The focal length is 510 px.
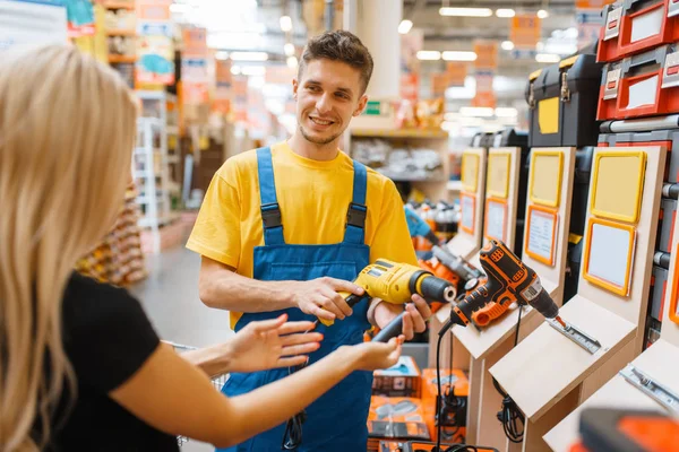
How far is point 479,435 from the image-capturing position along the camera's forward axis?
7.43 ft

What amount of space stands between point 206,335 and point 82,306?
4096 mm

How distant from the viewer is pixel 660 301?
150cm

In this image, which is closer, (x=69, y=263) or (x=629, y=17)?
(x=69, y=263)

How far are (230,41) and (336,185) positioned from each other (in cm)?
1532

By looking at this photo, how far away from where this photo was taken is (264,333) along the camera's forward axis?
50.5 inches

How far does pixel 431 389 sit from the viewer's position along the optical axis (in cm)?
285

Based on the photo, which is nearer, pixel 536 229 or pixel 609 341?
pixel 609 341

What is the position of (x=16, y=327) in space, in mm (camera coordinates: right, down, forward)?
(-483, 151, 766)

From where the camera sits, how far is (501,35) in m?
14.9

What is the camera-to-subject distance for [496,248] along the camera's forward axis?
5.32 feet

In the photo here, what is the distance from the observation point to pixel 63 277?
2.58 feet

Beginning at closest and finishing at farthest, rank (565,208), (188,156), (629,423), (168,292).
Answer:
1. (629,423)
2. (565,208)
3. (168,292)
4. (188,156)

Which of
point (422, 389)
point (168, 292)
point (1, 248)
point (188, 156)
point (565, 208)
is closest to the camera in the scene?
point (1, 248)

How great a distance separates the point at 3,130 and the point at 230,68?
42.5 feet

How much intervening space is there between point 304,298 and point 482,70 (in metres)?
10.9

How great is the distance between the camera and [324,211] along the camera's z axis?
5.74ft

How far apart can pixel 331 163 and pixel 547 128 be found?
1.04 meters

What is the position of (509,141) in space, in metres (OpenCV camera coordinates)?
(0.89, -0.44, 2.67)

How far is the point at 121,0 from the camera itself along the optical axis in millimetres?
6898

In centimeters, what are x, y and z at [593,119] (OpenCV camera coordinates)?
(99, -42, 199)

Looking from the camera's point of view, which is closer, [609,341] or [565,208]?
[609,341]

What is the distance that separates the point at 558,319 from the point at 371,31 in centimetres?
271
